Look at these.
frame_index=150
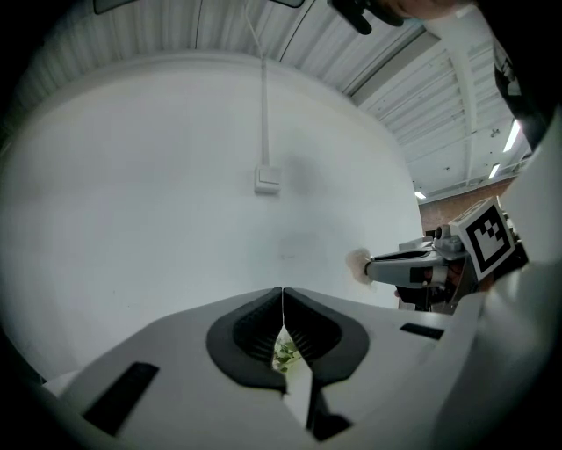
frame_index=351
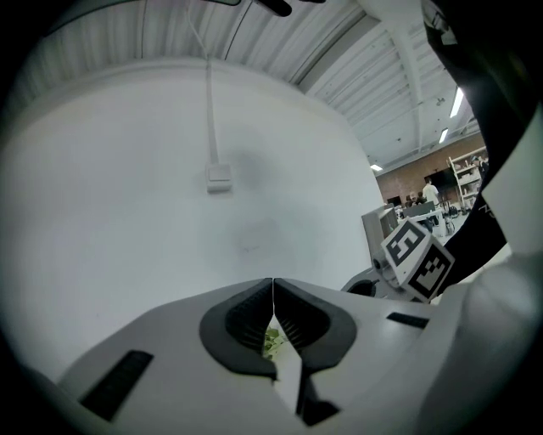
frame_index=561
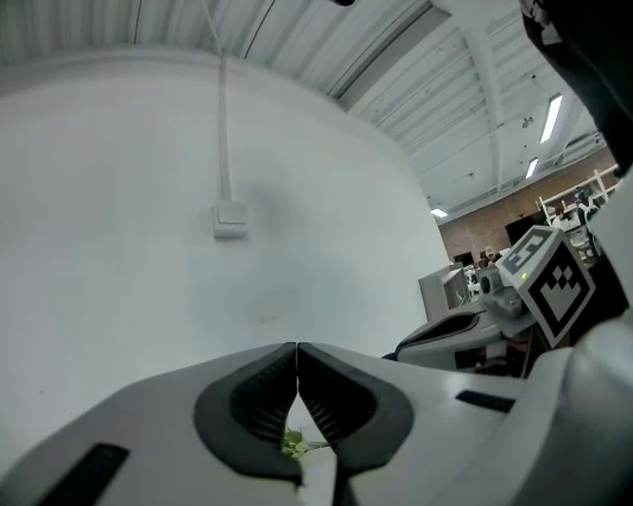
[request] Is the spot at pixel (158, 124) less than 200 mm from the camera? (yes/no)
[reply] no
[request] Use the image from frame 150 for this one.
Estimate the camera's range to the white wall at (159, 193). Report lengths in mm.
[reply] ~314 mm
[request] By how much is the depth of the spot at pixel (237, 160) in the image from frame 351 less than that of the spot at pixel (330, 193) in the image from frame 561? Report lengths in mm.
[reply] 246 mm
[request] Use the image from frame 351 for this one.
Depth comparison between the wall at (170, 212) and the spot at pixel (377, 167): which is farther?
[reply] the spot at pixel (377, 167)
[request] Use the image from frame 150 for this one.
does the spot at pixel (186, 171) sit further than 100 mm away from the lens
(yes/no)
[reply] yes
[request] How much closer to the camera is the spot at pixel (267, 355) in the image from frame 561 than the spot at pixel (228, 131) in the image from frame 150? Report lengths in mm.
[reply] 345 mm
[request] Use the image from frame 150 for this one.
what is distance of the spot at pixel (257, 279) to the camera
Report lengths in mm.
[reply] ~394 mm
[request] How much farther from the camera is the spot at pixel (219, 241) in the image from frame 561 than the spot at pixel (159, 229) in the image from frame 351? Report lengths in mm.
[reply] 95 mm
